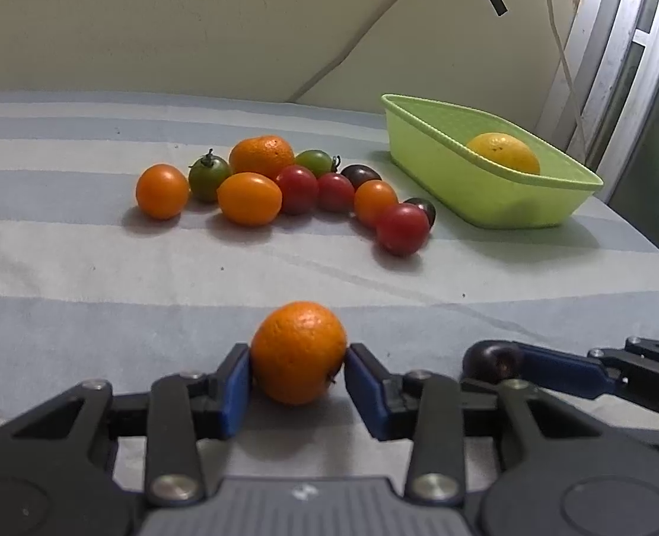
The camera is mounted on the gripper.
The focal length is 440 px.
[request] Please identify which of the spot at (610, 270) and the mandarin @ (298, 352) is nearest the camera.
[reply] It looks like the mandarin @ (298, 352) is nearer.
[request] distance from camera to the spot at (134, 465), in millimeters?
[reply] 125 mm, roughly.
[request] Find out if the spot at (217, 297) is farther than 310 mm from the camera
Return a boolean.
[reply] false
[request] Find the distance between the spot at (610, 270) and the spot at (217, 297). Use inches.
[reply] I'd say 12.6 in.
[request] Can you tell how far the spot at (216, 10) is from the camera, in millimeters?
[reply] Approximately 428 mm.
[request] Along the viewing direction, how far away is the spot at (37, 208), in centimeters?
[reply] Its depth is about 21.4 cm.
